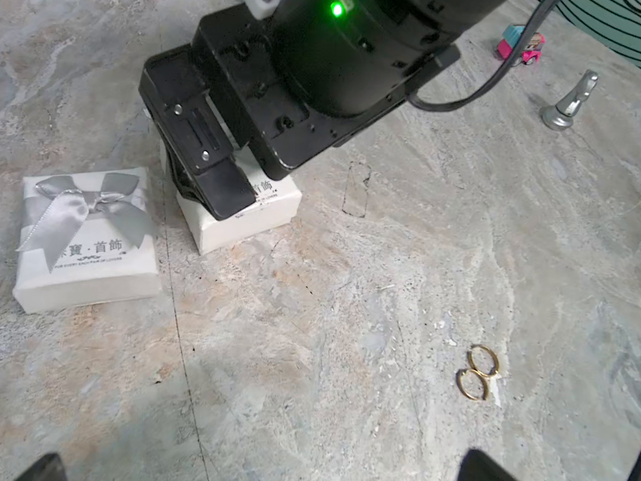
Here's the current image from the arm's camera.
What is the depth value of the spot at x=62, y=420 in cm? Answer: 19.7 centimetres
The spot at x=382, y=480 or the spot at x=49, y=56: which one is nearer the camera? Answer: the spot at x=382, y=480
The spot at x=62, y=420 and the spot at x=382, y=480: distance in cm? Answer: 17.8 centimetres
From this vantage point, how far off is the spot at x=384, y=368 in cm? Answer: 26.6 centimetres
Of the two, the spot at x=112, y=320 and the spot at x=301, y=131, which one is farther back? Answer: the spot at x=112, y=320
